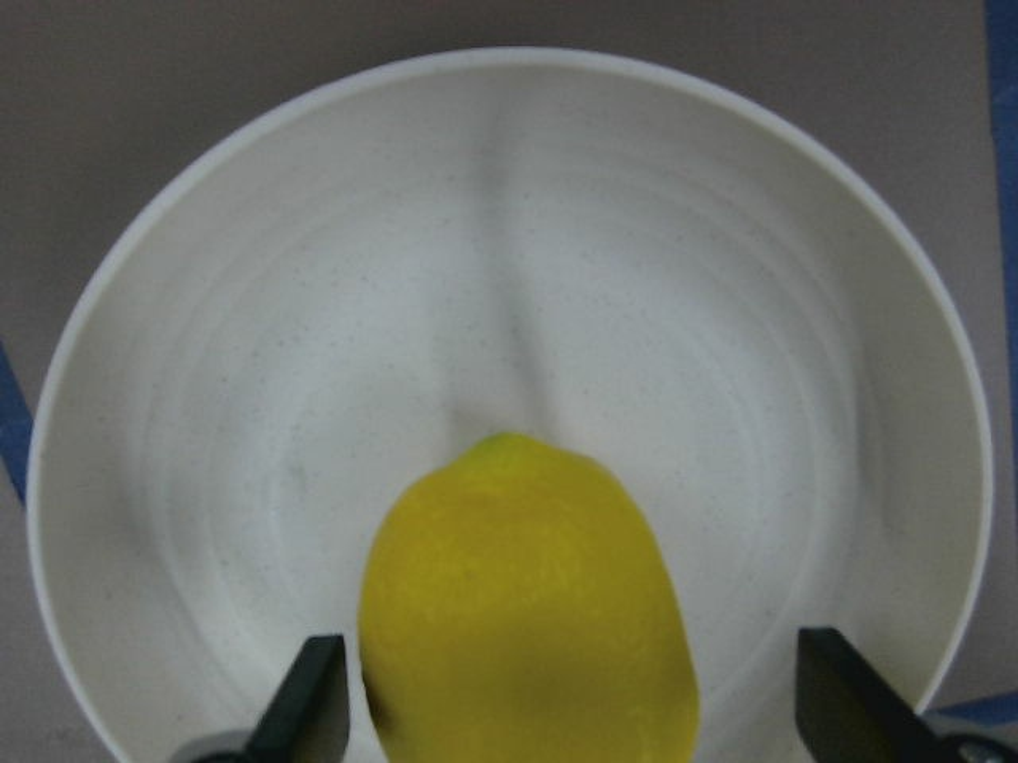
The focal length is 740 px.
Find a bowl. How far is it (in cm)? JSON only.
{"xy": [581, 250], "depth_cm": 15.9}
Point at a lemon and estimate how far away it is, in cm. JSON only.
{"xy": [520, 623], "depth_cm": 12.1}
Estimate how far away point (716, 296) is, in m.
0.162
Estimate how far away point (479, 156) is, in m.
0.147
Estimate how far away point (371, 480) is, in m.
0.170
